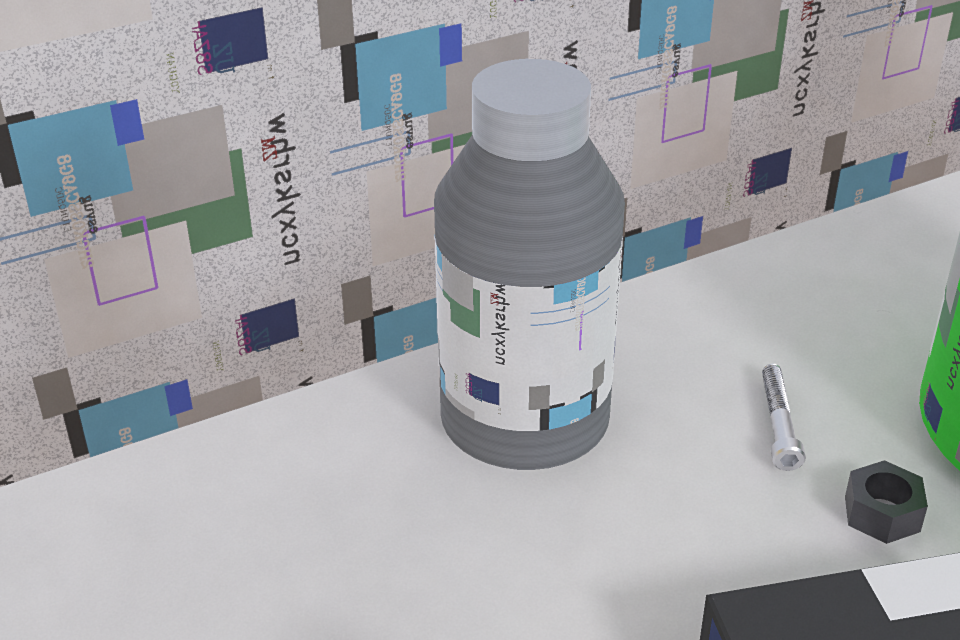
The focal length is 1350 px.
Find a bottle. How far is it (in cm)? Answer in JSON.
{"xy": [528, 272], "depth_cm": 34.3}
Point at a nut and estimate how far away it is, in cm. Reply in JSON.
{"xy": [892, 490], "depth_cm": 37.2}
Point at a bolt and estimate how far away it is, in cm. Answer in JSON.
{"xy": [781, 421], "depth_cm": 39.0}
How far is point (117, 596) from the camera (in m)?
0.349
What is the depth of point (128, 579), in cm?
35.4
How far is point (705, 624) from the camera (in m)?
0.318
